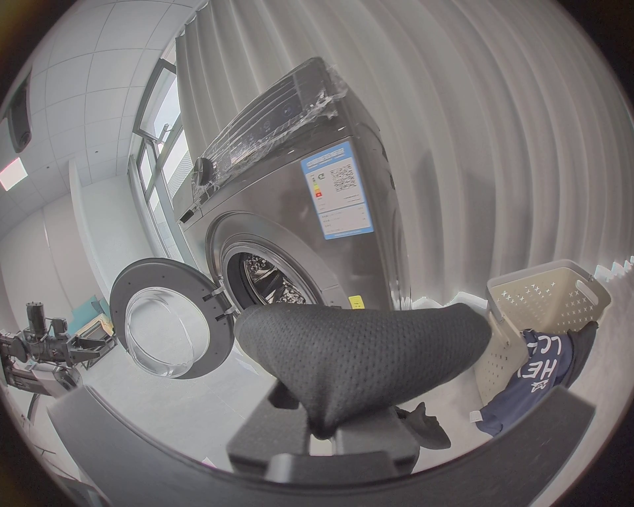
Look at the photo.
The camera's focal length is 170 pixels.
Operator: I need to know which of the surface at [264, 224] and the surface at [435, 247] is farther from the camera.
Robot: surface at [435, 247]
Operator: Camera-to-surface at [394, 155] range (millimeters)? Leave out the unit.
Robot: 613
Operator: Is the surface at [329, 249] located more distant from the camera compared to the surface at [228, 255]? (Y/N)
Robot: N
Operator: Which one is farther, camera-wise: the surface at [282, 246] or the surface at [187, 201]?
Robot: surface at [187, 201]
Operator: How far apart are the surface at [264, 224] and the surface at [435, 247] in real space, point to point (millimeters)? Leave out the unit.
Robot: 733
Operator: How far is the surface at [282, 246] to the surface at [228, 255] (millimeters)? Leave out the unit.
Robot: 190
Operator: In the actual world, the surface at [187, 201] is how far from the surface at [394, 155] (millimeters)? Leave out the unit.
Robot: 757
